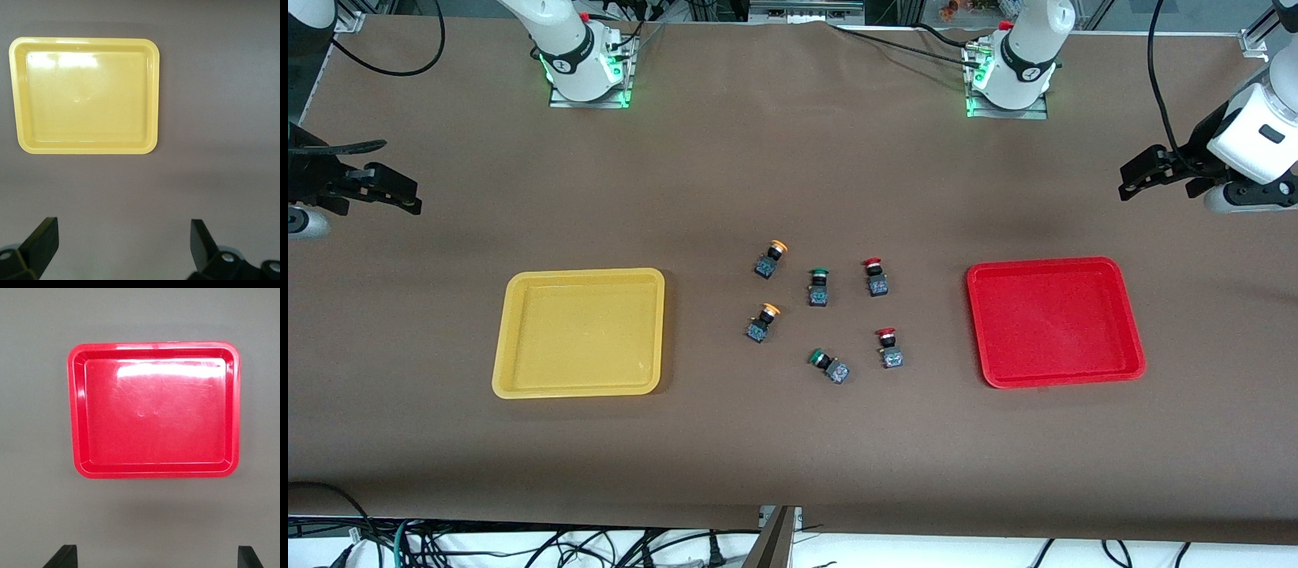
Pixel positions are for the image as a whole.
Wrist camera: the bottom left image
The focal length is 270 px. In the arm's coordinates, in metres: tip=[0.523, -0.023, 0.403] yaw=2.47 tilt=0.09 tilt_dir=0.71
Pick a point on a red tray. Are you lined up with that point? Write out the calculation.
Red tray: pixel (154, 410)
Going straight down, the gripper lands at: (174, 443)
Offset right in the picture ~ -0.041 m
Offset up in the picture ~ 0.069 m
Picture right, in the arm's axes = (cos(yaw), sin(yaw)) = (cos(2.47), sin(2.47)) = (-0.783, 0.622)
Picture up, in the arm's axes = (-sin(yaw), cos(yaw)) = (-0.622, -0.783)
Move = offset right * picture right + offset up * picture up = -0.041 * (-0.783, 0.622) + 0.069 * (-0.622, -0.783) = (-0.011, -0.080) m
Target = tip + move = (0.523, -0.023) + (-0.011, -0.080) = (0.512, -0.103) m
Length of the move = sqrt((-0.011)**2 + (-0.080)**2) = 0.081 m
Lined up (within 0.02 m)? 0.081 >= 0.02, so no
